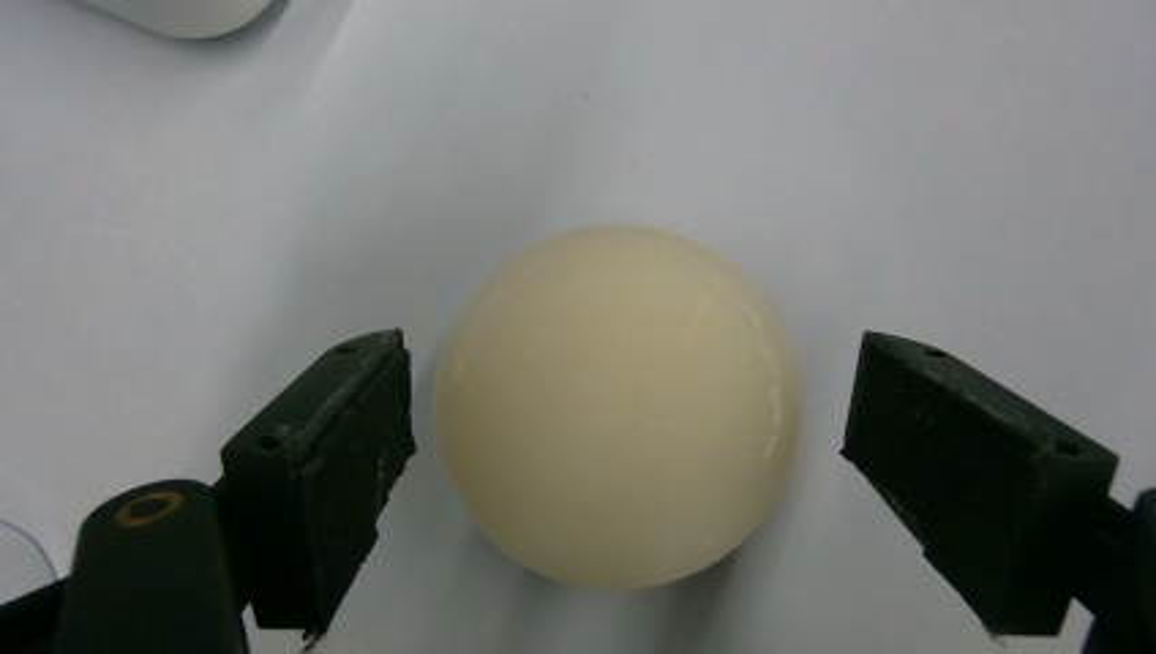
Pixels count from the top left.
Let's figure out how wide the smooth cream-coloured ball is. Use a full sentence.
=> The smooth cream-coloured ball measures 2.4 inches across.
